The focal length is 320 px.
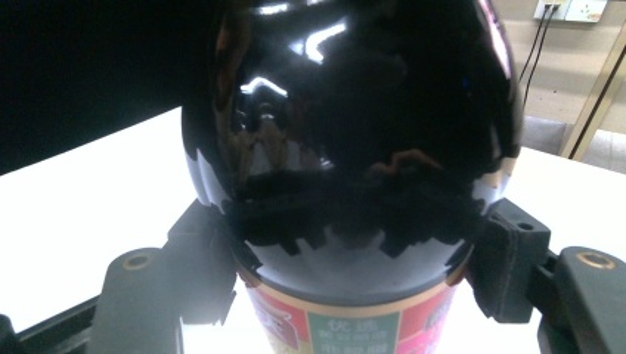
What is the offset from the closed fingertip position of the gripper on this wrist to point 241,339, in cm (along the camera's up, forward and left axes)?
(-8.9, 7.3, 5.0)

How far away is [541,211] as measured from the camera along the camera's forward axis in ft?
0.813

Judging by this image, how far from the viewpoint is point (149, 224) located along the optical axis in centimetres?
27.1

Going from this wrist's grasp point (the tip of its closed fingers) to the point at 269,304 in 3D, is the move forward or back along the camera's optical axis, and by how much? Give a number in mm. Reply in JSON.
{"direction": "back", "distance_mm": 36}

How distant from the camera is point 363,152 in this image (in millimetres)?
51

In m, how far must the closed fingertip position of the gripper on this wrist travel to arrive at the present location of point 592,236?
0.223

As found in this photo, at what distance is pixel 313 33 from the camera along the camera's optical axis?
0.158 feet

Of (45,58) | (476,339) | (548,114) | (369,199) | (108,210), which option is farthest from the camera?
(548,114)

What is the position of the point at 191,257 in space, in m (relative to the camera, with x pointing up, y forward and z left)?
(-0.018, 0.070, 0.027)

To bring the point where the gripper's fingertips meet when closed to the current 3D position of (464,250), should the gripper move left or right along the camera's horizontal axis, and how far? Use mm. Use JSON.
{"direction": "right", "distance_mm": 23}

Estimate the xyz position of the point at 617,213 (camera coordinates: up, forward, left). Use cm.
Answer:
(-3.1, 26.9, -25.8)

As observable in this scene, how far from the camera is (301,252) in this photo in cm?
6.1

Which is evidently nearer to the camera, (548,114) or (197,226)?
(197,226)

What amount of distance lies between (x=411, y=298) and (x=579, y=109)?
1451 mm

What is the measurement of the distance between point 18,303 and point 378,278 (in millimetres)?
270

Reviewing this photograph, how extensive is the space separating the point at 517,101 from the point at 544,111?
1427 millimetres

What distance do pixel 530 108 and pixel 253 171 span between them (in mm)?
1445

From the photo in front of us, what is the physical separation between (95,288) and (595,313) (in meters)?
0.267

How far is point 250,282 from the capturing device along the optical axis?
7.8 cm

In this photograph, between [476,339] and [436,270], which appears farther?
[476,339]

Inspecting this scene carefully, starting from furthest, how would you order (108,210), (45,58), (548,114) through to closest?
(548,114)
(45,58)
(108,210)

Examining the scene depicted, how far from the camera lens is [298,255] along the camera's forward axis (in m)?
0.062

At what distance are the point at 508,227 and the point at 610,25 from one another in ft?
4.401

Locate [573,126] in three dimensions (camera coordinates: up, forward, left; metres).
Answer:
(0.186, 1.175, -0.964)

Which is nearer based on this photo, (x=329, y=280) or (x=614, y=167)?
(x=329, y=280)

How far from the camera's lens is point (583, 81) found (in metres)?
1.088

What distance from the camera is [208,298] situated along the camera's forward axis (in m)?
0.078
